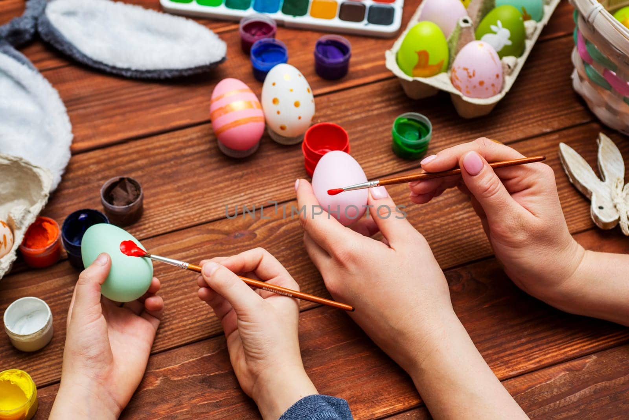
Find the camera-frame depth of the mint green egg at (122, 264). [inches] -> The mint green egg at (122, 264) appears at a camera distance of 21.5 in.
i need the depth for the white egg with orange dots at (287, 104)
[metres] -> In camera coordinates, the white egg with orange dots at (287, 104) has a depth of 0.647 m.
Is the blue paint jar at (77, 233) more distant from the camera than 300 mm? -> yes
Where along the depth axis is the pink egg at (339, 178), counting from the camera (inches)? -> The pink egg at (339, 178) has a depth from the camera of 23.0 in.
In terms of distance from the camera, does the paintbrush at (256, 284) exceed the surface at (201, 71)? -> no
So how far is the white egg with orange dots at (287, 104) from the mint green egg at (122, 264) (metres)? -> The distance of the white egg with orange dots at (287, 104) from the mint green egg at (122, 264) is about 0.182 m.
